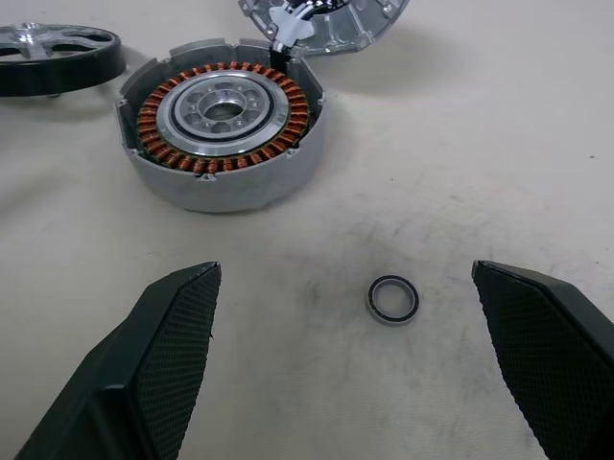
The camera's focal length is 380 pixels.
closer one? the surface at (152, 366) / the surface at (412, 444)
the surface at (152, 366)

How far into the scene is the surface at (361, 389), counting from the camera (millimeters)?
approx. 131mm

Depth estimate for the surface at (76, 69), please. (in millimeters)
approx. 182mm

